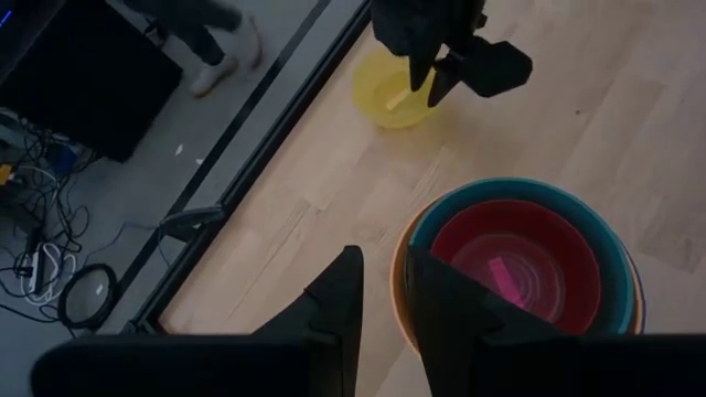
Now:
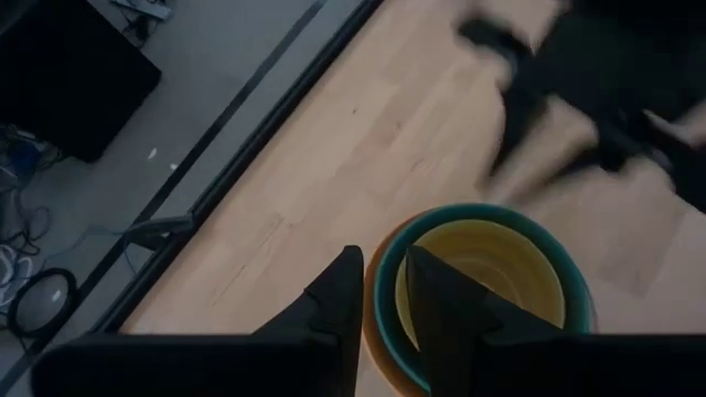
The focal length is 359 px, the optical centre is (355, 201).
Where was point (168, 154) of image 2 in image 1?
[193, 150]
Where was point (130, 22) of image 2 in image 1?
[150, 23]
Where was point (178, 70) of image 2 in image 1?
[198, 66]
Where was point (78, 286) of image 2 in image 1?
[118, 279]
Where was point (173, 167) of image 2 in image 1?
[199, 161]
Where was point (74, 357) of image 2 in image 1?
on the gripper
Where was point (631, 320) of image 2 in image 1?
[680, 296]
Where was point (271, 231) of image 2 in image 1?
[299, 218]
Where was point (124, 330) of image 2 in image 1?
[163, 319]
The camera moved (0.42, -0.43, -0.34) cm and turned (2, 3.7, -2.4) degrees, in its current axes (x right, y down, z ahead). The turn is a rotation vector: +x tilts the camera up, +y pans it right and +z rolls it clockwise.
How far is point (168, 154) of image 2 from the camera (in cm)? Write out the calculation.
Match in image 1: (193, 150)
Lens distortion: small
With the camera's turn undone = (193, 150) rotated by (-2, -3.7, 2.4) degrees = (167, 154)
Shift in x = 167 - 168 = -1 px, too small to triangulate
Estimated depth ≈ 167.6 cm
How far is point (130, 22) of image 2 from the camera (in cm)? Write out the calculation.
Match in image 1: (150, 23)
Lens distortion: small
With the camera's turn undone = (150, 23) rotated by (-2, -3.7, 2.4) degrees = (130, 23)
Shift in y = 23 - 22 = 1 px, too small to triangulate
Estimated depth ≈ 225.0 cm
